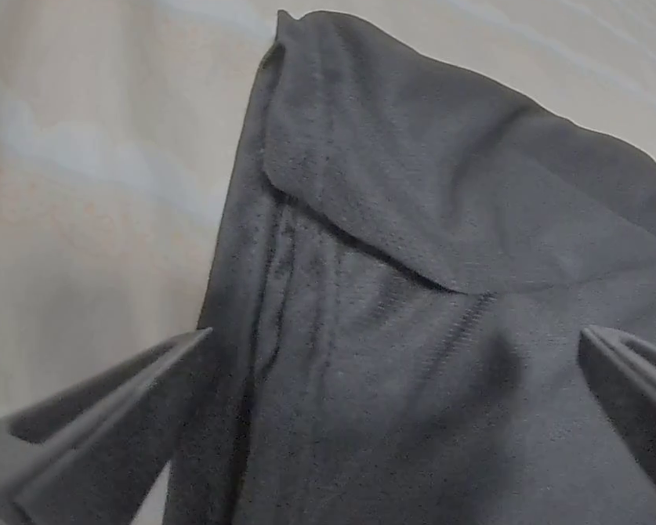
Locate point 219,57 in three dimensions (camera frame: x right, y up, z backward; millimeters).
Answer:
(-41, 71, -133)

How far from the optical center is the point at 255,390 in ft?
0.348

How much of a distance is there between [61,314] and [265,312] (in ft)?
0.173

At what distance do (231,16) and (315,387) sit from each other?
0.134 meters

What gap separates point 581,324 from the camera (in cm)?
13.8

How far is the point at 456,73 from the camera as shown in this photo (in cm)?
14.2

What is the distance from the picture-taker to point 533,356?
129 millimetres

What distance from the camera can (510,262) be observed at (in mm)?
136

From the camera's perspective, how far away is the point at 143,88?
119 mm

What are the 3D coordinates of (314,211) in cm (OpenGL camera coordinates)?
(-0.4, 1.5, -12.3)

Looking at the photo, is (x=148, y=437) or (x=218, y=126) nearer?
(x=148, y=437)

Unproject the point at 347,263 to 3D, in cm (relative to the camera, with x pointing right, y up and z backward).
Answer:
(0.6, 0.0, -12.3)

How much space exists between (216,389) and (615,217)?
0.170m

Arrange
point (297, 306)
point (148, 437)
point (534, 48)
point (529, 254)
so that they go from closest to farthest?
1. point (148, 437)
2. point (297, 306)
3. point (529, 254)
4. point (534, 48)

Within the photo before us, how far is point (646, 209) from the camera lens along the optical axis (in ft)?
0.554

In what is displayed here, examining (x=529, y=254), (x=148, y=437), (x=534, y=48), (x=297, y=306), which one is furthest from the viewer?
(x=534, y=48)

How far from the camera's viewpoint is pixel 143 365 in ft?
0.282

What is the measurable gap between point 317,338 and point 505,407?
6.4 cm

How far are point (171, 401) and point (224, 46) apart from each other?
4.60 inches

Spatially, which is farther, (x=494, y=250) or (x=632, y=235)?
(x=632, y=235)

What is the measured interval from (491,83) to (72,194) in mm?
159

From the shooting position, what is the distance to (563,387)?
13.0cm

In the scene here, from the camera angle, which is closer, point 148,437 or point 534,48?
point 148,437
